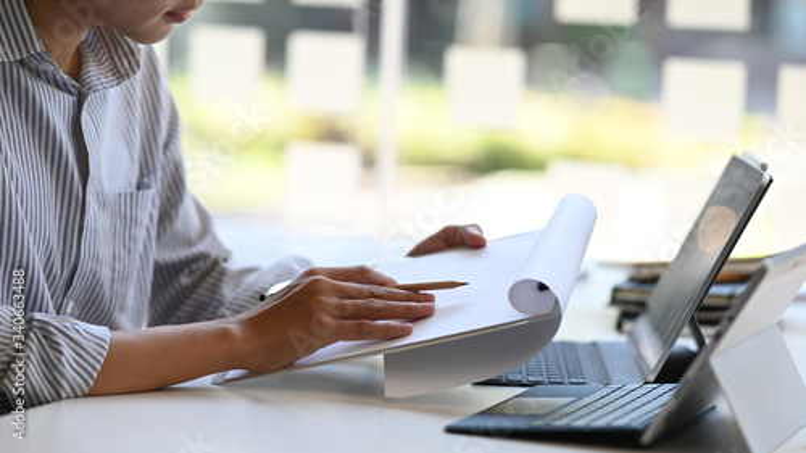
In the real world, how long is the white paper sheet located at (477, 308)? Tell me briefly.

around 1.1 ft

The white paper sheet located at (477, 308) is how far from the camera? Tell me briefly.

About 4.5 ft from the camera.

